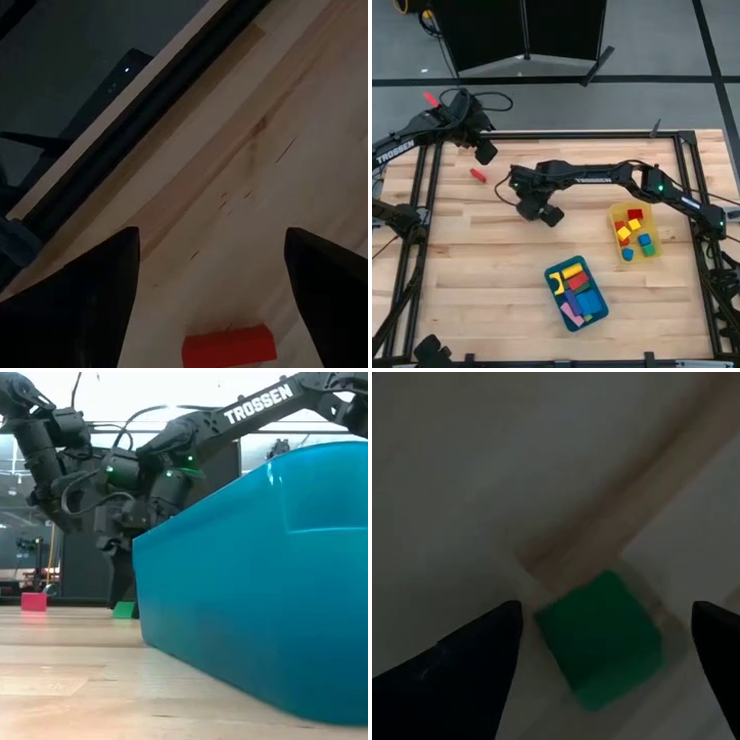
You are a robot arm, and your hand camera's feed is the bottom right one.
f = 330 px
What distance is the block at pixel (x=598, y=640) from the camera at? 105 millimetres
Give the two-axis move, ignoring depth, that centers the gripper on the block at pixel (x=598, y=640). 3 millimetres left, 5 millimetres down
